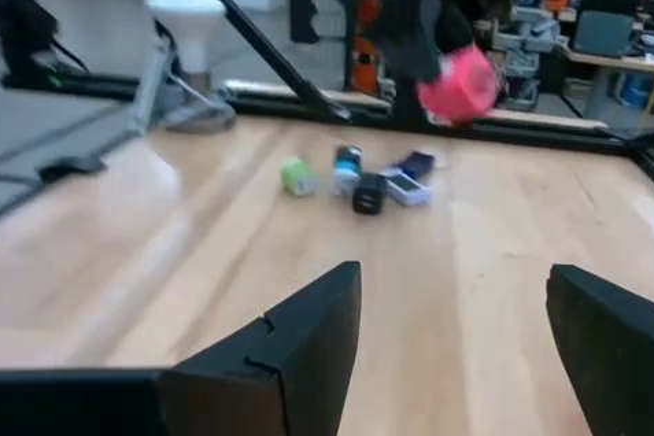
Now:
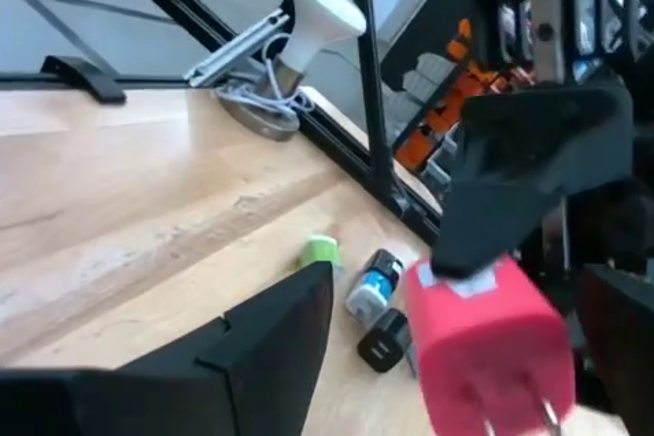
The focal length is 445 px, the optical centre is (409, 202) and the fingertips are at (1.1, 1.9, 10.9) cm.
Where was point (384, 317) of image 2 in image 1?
[359, 181]
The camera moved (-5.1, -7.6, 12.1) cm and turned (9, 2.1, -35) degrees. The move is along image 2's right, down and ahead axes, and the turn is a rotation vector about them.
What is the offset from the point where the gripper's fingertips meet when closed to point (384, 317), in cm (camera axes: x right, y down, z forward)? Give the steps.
Same point in image 1: (359, 181)
Lens distortion: small
Corrected for the turn = (359, 181) rotated by (-9, -2.1, 35) degrees = (344, 217)
Disparity in y = 217 − 317 = -100 px
Pixels from centre = 217 − 202 = 15 px
Depth = (focal length × move down − pixels from centre × move ahead) / disparity = (445 × (-7.6) − 15 × 12.1) / (-100) = (-3382 − 181.5) / (-100) = -3563.5 / (-100) = 35.6 cm
Right of the camera = (x − centre x) × depth / focal length = (384 − 409) × 35.6 / 445 = -2.0 cm
Down from the camera = (y − centre y) × depth / focal length = (317 − 202) × 35.6 / 445 = 9.2 cm
Offset = (right, down, depth) − fingertips = (-2.0, 9.2, 35.6) − (1.1, 1.9, 10.9) = (-3.1, 7.3, 24.7) cm
Is that point where the fingertips would close? no
